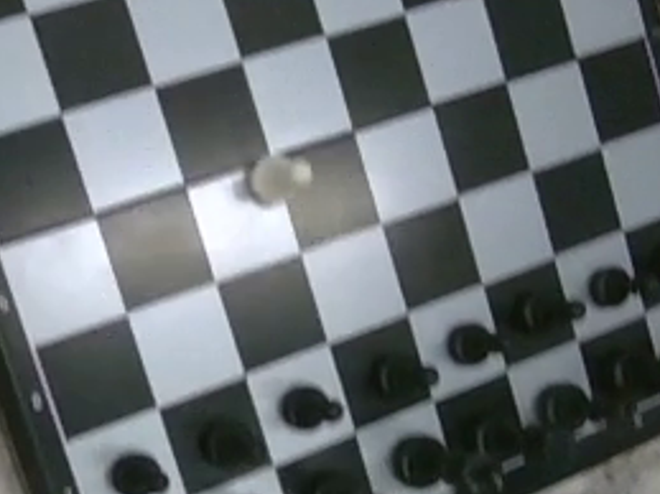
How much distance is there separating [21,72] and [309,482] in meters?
0.161

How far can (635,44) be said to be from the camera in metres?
0.445

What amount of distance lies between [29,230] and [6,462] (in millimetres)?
75

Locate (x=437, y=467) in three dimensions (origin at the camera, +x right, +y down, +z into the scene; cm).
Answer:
(3.5, 7.5, 38.4)

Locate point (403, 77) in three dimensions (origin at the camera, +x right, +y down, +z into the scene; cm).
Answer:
(2.2, -5.6, 39.7)

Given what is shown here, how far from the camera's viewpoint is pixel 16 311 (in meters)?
0.327

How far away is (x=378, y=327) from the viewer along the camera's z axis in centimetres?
38.5

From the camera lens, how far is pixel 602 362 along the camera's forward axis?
42.6cm

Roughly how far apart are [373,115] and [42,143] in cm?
11.5

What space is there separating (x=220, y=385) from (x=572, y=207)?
0.149 metres

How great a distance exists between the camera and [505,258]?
1.347ft

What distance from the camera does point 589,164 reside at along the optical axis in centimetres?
43.1

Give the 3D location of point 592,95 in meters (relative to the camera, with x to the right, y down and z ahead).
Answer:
(0.090, -0.052, 0.434)

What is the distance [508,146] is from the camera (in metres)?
0.415

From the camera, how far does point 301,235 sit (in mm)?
374

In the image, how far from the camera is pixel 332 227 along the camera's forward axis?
0.380 m

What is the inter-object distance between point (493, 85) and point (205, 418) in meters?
0.157
